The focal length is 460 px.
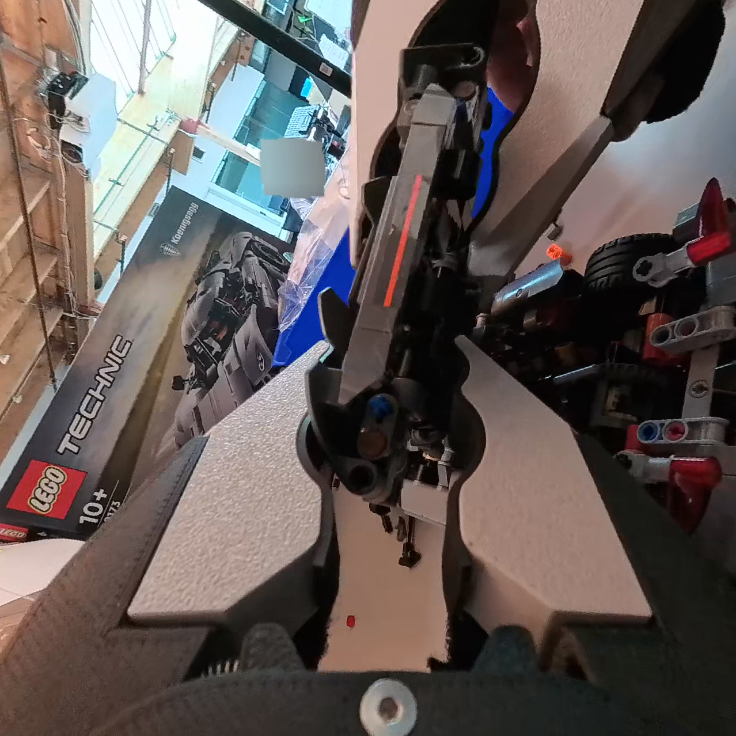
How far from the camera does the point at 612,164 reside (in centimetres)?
26.1

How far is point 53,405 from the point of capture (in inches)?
16.07

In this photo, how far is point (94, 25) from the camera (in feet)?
15.348

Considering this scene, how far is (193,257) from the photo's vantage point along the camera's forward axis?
0.528m

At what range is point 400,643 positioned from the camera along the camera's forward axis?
0.888 feet

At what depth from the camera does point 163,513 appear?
0.254 feet

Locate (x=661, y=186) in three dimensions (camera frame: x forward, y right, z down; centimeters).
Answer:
(21.9, 14.1, -8.5)

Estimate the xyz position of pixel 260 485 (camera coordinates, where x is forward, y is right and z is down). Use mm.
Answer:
(82, -19, 21)

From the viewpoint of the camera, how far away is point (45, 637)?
6.0 cm

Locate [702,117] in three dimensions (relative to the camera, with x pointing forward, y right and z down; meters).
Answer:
(0.213, 0.156, -0.115)

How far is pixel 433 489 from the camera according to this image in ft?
0.694

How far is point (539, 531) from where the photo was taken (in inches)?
2.78

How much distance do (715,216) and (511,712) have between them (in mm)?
129
